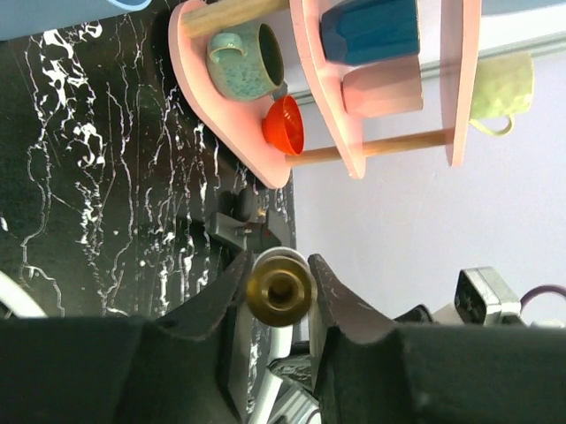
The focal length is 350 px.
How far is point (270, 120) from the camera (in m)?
0.617
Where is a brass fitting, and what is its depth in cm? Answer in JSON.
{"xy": [279, 288], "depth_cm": 12.3}
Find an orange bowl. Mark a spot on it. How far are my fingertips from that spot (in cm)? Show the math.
Where the fingertips would meet: pixel (279, 260), depth ≈ 14.9 cm
Orange bowl: pixel (285, 126), depth ≈ 59.8 cm
Forward = object depth - fingertip depth = 59.8 - 14.9 = 44.9 cm
Right of the fingertips ≈ 0.4 cm
Down from the fingertips ≈ -17.3 cm
Distance = √(forward² + right² + down²) = √(44.9² + 0.4² + (-17.3)²) = 48.1 cm
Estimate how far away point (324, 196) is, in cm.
90.5
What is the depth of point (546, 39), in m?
0.714
